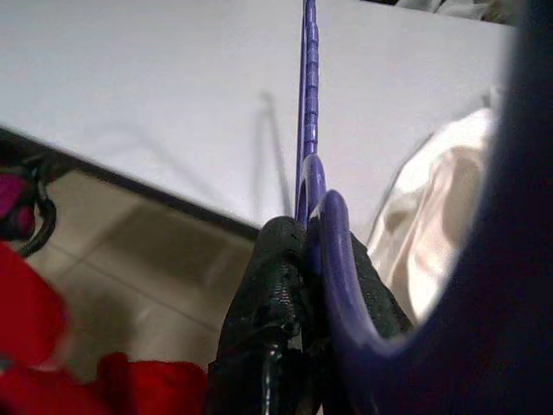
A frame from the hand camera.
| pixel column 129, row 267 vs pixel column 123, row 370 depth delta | 188mm |
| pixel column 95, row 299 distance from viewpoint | 896mm |
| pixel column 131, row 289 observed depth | 919mm |
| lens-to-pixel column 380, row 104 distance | 324mm |
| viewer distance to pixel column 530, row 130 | 61mm |
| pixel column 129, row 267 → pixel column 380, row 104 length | 863mm |
